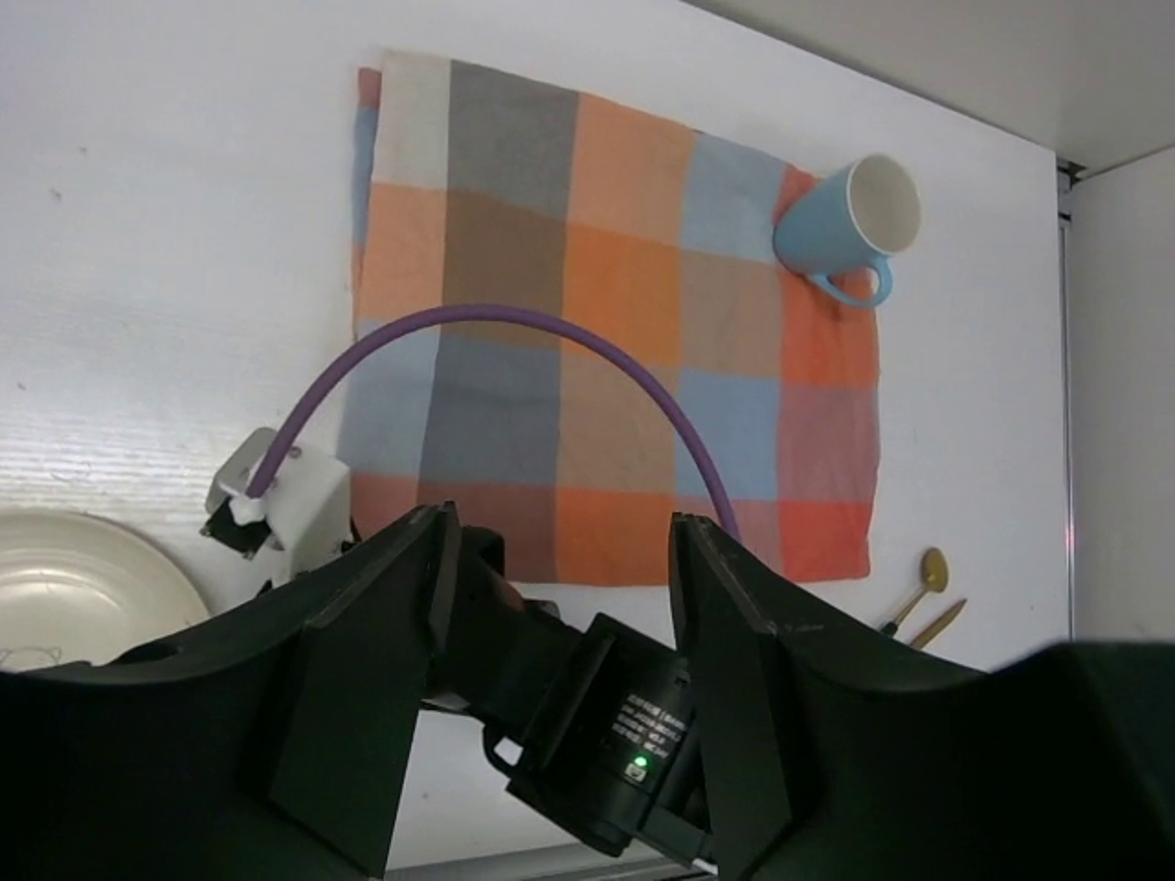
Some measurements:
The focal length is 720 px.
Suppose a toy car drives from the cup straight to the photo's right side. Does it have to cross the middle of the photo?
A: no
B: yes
A
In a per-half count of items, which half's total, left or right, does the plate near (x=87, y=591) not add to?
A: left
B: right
B
